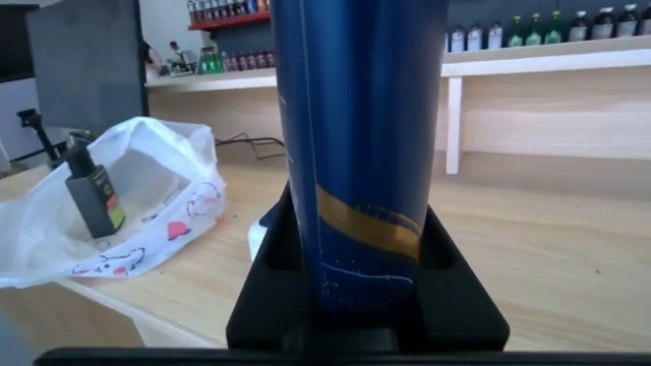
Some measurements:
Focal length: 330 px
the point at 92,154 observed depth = 0.547 m
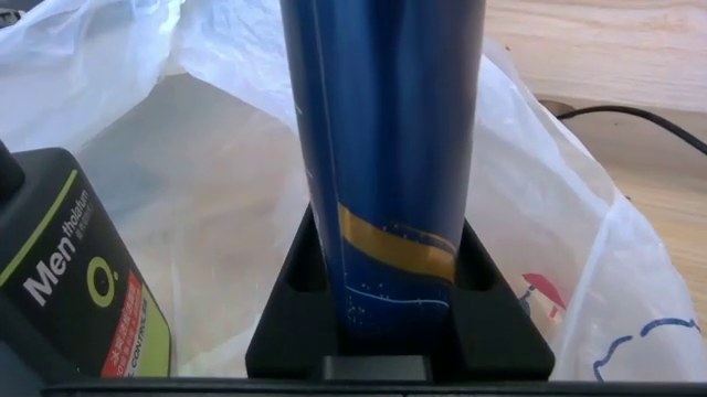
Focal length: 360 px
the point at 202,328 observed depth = 0.159 m
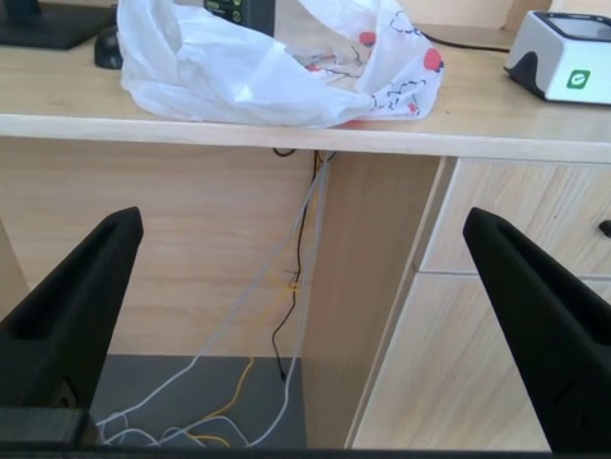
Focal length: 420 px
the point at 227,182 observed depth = 0.865 m
